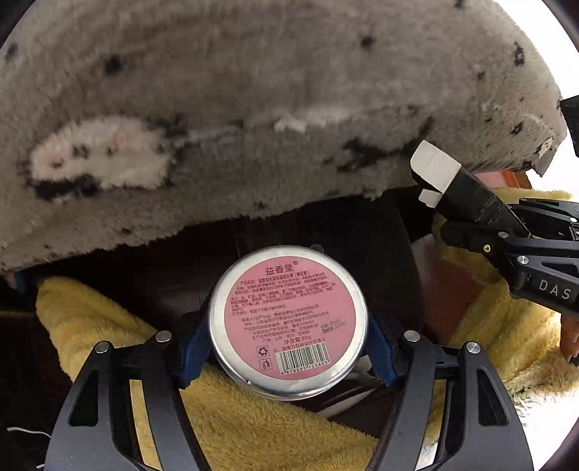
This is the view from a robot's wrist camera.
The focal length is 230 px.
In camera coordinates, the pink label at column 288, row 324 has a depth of 8.2 cm.
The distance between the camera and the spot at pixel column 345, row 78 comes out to 8.3 cm.
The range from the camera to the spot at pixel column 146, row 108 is 6.8 cm.
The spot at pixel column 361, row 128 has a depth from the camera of 11.8 cm.
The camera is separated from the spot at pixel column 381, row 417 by 18.4 cm.
